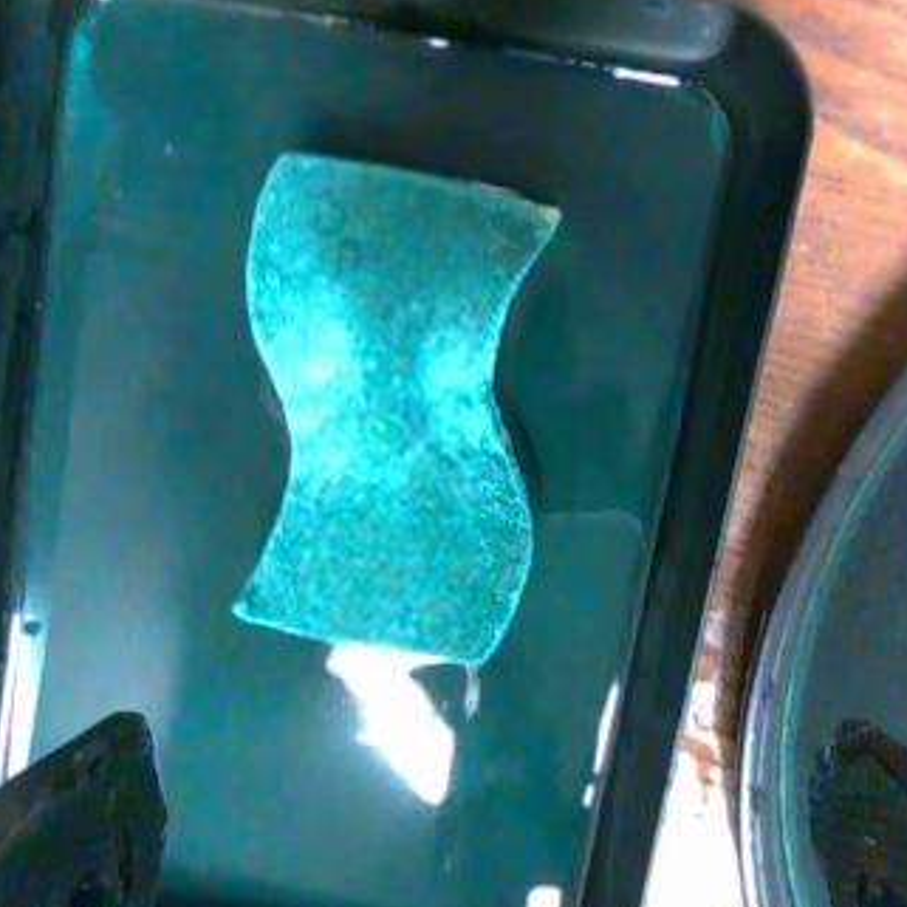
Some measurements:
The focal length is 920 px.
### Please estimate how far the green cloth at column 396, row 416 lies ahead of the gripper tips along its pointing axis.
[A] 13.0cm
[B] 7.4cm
A

